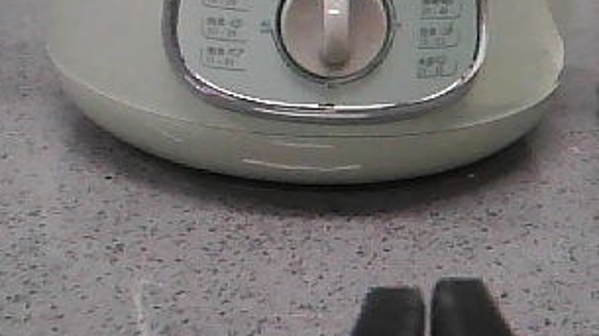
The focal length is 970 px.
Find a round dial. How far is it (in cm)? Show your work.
Location: (334, 18)
Edges: (279, 25), (387, 25)
Size in pixels = 387 - 279 = 108 px
Real size: about 3.8 cm
Depth = focal length * real size / size in pixels = 970 * 3.8 / 108 = 34.1 cm
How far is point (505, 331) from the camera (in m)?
0.102
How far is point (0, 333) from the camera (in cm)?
30.4
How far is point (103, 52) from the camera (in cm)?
38.0
